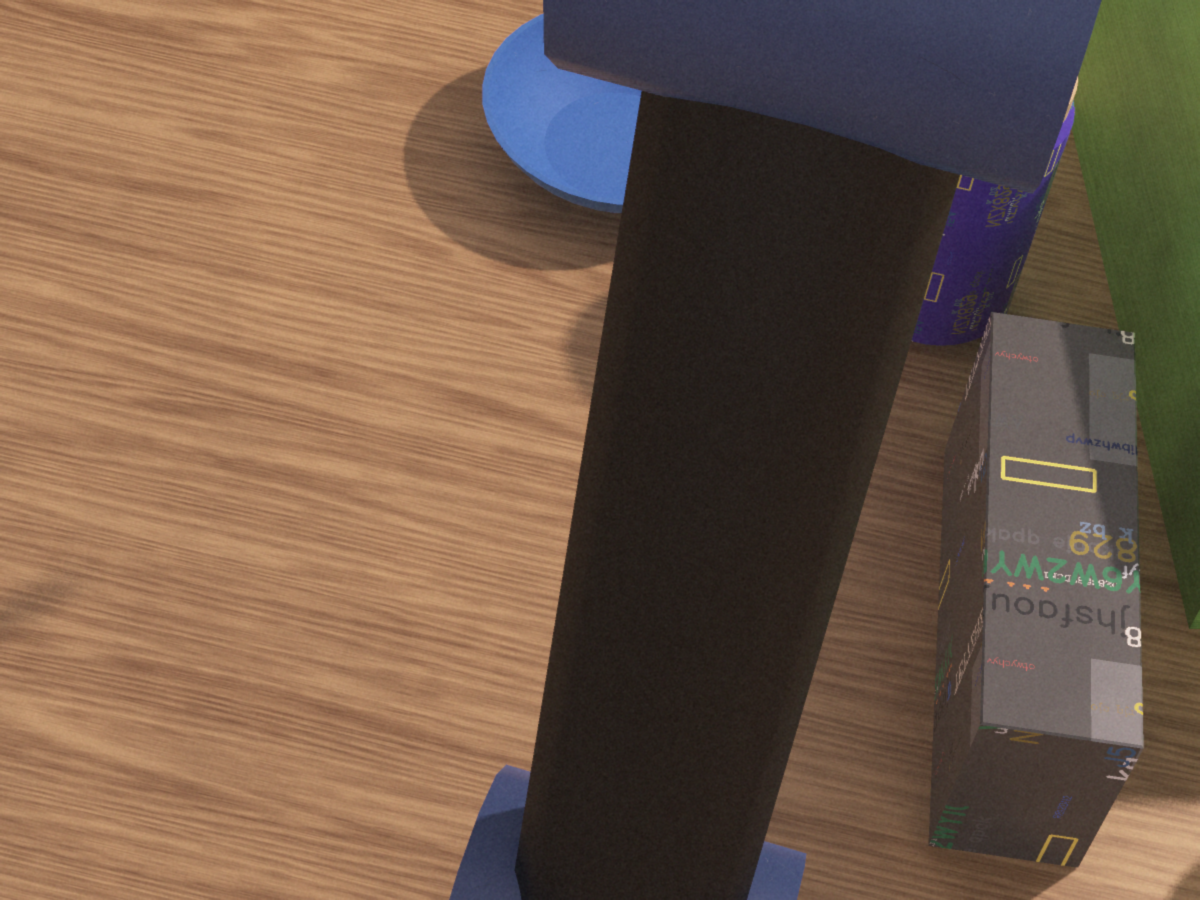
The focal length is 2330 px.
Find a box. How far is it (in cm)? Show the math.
Pixel: (1038, 595)
Opposite edges: (1033, 860), (1055, 321)
Apparent span = sqrt((1055 - 1033)**2 + (860 - 321)**2) = 539 px
Physical span ~ 21.2 cm
Depth = focal length * physical span / apparent span = 2330 * 21.2 / 539 = 91.6 cm
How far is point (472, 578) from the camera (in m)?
0.948
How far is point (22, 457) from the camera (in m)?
0.966
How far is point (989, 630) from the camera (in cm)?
84.0
